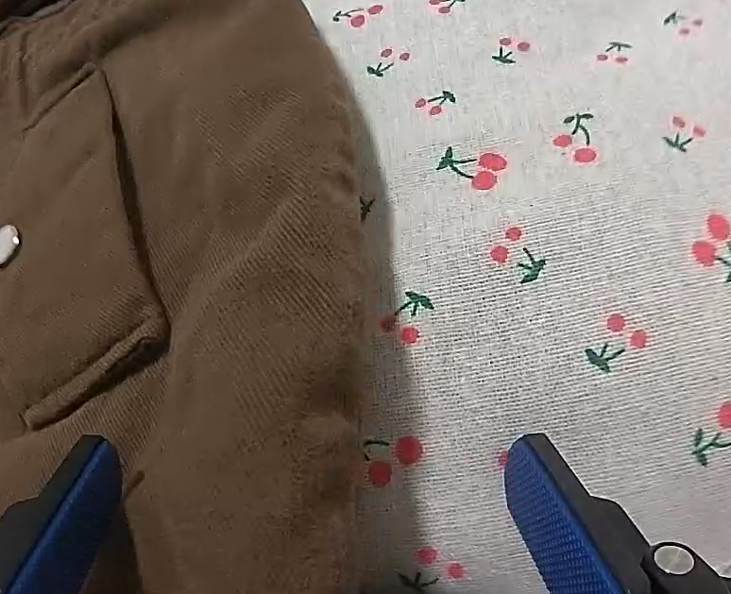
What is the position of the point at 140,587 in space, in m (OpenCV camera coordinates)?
(-0.044, 0.059, 0.100)

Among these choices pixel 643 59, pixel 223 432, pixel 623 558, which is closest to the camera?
pixel 623 558

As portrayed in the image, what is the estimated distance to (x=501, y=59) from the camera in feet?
0.528

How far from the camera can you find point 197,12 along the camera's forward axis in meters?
0.176

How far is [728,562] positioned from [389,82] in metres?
0.156

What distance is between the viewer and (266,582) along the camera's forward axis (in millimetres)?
90

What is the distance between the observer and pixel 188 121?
161 mm

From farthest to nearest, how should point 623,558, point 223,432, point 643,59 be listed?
point 643,59
point 223,432
point 623,558

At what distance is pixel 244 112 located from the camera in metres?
0.149

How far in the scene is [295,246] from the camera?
0.405 feet

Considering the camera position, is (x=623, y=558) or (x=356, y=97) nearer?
(x=623, y=558)

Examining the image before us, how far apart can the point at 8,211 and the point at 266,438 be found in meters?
0.148

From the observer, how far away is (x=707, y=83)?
0.437ft

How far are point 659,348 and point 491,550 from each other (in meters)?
0.053

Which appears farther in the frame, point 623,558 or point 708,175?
point 708,175

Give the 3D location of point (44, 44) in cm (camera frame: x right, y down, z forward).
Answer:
(-16.9, -13.5, 25.6)

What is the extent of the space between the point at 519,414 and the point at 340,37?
0.467 ft

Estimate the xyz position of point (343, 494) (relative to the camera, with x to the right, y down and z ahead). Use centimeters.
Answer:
(-0.4, 3.6, 10.1)

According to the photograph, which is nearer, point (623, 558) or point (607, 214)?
point (623, 558)

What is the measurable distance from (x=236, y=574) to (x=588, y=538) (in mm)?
58

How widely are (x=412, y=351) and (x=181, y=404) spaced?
5.1 centimetres

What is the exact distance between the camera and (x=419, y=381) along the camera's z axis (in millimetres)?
124

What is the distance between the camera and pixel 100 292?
5.90 inches
